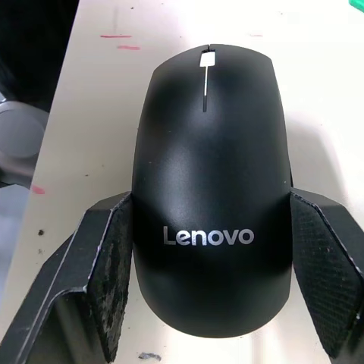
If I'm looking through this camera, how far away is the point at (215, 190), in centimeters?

8.6

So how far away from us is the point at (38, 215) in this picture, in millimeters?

153

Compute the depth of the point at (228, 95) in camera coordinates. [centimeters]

9.9

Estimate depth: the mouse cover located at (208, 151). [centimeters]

9.0

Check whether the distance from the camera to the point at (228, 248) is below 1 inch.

nope

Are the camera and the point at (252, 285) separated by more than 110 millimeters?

nope

